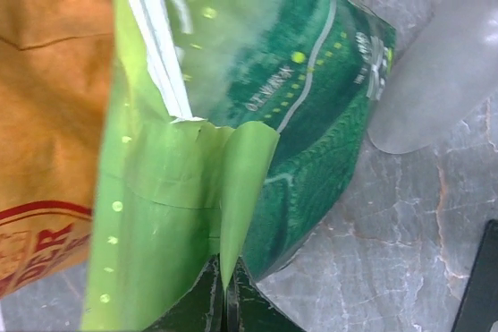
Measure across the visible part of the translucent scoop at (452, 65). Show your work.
True size ≈ 5.8 cm
Endpoints: (422, 33), (483, 99)
Size in pixels = sqrt((483 - 422)^2 + (99 - 33)^2) = 90 px
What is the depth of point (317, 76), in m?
0.177
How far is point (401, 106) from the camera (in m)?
0.263
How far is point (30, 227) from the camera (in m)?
0.233
